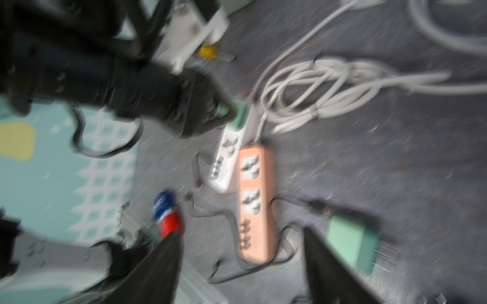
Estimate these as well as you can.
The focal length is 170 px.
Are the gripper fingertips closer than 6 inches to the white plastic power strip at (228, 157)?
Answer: no
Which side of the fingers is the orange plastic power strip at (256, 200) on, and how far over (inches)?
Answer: right 0.9 inches
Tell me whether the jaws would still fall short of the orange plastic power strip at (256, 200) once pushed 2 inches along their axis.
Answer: yes
